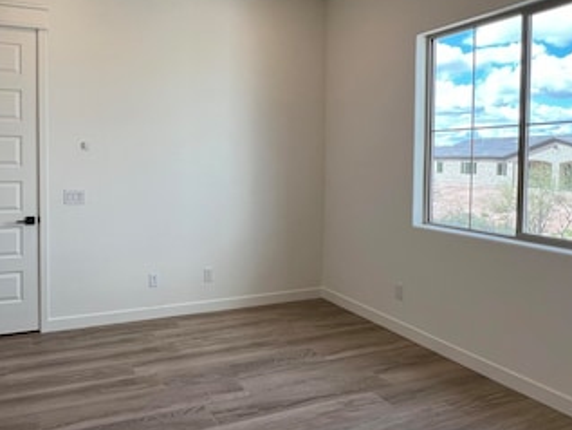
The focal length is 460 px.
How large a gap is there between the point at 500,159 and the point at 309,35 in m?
2.11

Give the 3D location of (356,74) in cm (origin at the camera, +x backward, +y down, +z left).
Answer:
(-424, -127, -59)

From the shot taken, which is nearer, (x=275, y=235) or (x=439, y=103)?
(x=439, y=103)

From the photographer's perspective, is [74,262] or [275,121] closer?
[74,262]

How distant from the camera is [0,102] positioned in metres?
3.12

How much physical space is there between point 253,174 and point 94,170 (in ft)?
4.79

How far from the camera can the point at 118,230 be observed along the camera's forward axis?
12.2ft

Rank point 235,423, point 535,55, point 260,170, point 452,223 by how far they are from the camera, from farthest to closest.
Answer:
point 260,170 > point 452,223 > point 535,55 > point 235,423

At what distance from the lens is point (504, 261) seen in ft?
10.6

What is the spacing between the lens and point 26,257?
11.0 feet

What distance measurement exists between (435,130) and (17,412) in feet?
11.1

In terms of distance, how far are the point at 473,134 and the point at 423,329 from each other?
4.82 feet

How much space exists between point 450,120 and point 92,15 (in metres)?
2.85

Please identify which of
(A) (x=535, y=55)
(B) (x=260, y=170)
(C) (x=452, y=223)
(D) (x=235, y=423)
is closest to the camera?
(D) (x=235, y=423)

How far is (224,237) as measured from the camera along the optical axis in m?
4.25

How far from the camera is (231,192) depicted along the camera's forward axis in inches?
167

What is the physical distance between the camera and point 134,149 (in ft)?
12.1

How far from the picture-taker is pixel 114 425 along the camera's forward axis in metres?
2.40

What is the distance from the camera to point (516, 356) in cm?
320

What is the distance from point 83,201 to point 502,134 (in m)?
3.04

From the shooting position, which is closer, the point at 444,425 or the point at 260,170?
the point at 444,425

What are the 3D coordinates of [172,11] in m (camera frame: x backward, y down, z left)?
(-3.71, -1.74, 0.98)

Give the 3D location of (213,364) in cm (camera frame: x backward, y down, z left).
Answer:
(-320, 99, 52)
